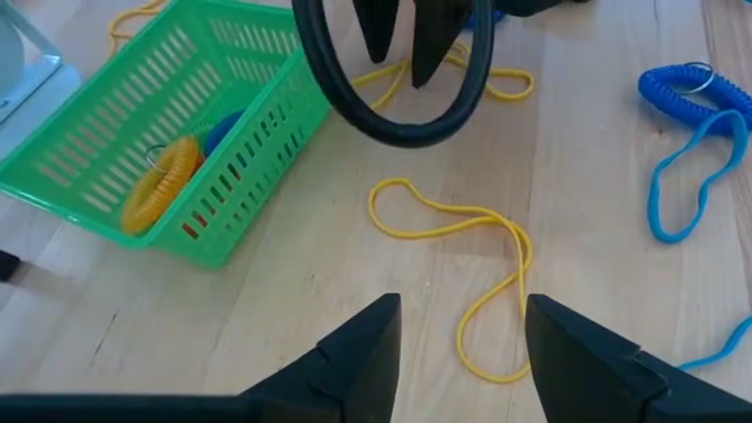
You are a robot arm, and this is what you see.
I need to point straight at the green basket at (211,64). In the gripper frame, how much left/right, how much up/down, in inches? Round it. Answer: 6 inches left, 3 inches up
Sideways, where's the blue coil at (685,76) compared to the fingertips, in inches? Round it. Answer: 5 inches right
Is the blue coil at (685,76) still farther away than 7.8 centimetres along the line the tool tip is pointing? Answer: Yes
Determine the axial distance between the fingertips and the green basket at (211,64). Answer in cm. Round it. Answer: Roughly 21 centimetres
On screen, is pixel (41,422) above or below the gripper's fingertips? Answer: Below
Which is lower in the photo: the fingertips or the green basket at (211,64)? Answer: The fingertips
